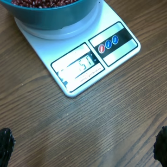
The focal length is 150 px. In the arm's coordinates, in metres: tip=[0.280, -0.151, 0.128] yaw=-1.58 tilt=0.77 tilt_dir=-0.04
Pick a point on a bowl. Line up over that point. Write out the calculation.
Bowl: pixel (54, 13)
Going straight down, the gripper lands at: (83, 134)
Gap right in the image ≈ -0.037 m
Gap up in the image ≈ 0.133 m
Image right, in the arm's axes = (cos(yaw), sin(yaw)) = (cos(-1.58), sin(-1.58)) = (-0.009, -1.000)
Image up, in the arm's axes = (-sin(yaw), cos(yaw)) = (1.000, -0.009)
Move = gap right * image right + gap up * image up = -0.037 * (-0.009, -1.000) + 0.133 * (1.000, -0.009) = (0.133, 0.036) m
Goal = tip + move = (0.280, -0.151) + (0.133, 0.036) = (0.413, -0.115) m
Distance to move = sqrt(0.133^2 + 0.036^2) = 0.138 m
Lined up before the move (within 0.02 m)? 0.138 >= 0.02, so no
